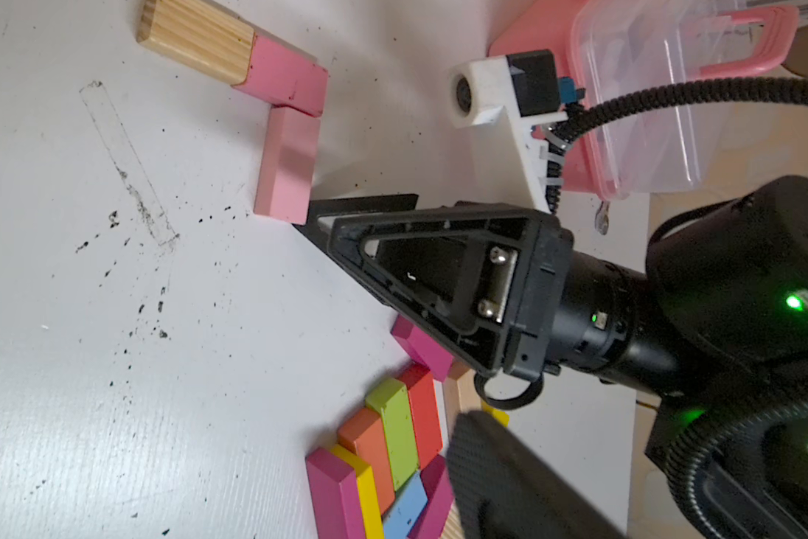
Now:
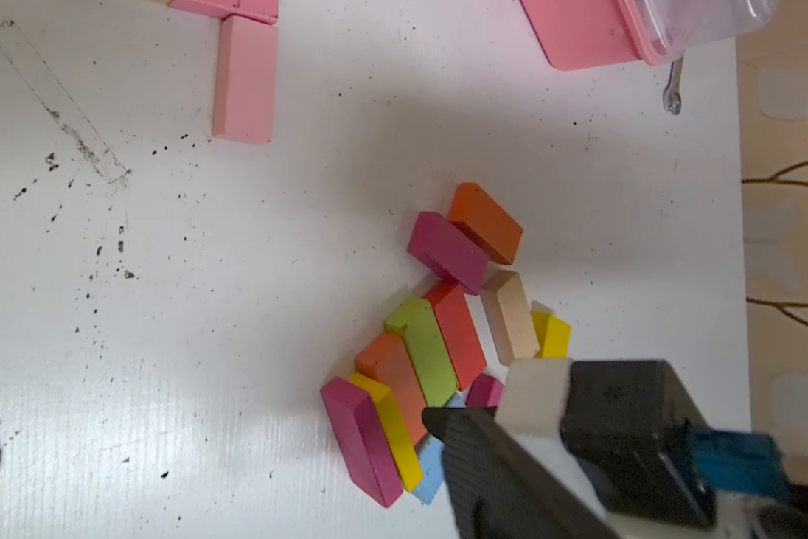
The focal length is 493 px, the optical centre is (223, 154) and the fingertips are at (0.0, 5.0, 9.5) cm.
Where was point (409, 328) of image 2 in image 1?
[386, 407]
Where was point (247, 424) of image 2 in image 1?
[241, 487]
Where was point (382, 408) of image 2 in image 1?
[359, 480]
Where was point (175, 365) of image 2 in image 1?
[189, 425]
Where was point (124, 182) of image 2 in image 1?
[171, 245]
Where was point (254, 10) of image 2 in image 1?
[304, 104]
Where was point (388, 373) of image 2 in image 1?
[365, 447]
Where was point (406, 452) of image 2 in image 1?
[374, 524]
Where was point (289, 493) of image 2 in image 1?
out of view
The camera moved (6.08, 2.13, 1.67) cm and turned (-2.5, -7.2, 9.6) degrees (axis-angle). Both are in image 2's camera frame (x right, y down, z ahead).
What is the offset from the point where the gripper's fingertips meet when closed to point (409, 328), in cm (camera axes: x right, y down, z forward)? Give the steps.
In image 1: (386, 407)
Lens distortion: small
With the camera's turn undone = (386, 407) rotated by (2.5, 7.2, -9.6) degrees = (494, 357)
Disparity in x = 494 - 409 = 85 px
Pixels from centre = 494 - 223 = 271 px
Depth = (focal length × move right - pixels from centre × move ahead) / disparity = (493 × 6.08 - 271 × 1.67) / 85 = (2997.44 - 452.57) / 85 = 2544.87 / 85 = 29.9 cm
Right of the camera ≈ 11.3 cm
Down from the camera ≈ 9.9 cm
Offset = (right, down, depth) - fingertips = (11.3, 9.9, 29.9) - (0.0, 5.0, 9.5) = (11.3, 4.9, 20.4) cm
Between the fingers? no
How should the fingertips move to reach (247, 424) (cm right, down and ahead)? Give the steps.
In image 1: (241, 487)
Lens distortion: small
With the camera's turn undone = (241, 487) rotated by (2.5, 7.2, -9.6) degrees = (355, 450)
Disparity in x = 355 - 247 = 108 px
Pixels from centre = 355 - 223 = 132 px
Depth = (focal length × move right - pixels from centre × move ahead) / disparity = (493 × 6.08 - 132 × 1.67) / 108 = (2997.44 - 220.44) / 108 = 2777 / 108 = 25.7 cm
Right of the camera ≈ 1.2 cm
Down from the camera ≈ 13.2 cm
Offset = (right, down, depth) - fingertips = (1.2, 13.2, 25.7) - (0.0, 5.0, 9.5) = (1.2, 8.2, 16.2) cm
Between the fingers? no
